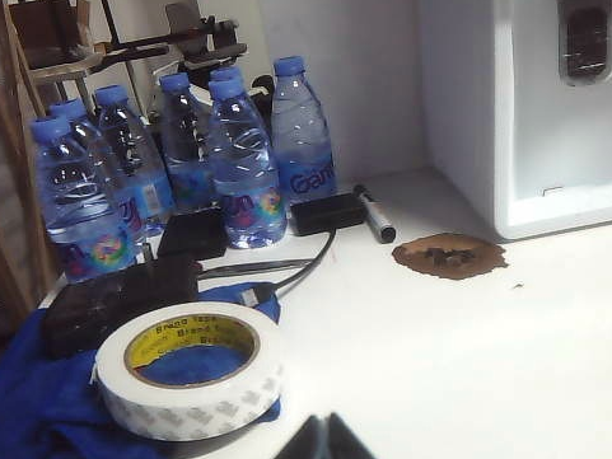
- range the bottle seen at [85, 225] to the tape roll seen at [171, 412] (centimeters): 27.9
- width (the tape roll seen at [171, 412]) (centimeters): 11.3
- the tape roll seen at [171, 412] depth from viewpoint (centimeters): 33.1
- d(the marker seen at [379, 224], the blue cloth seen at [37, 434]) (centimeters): 35.5
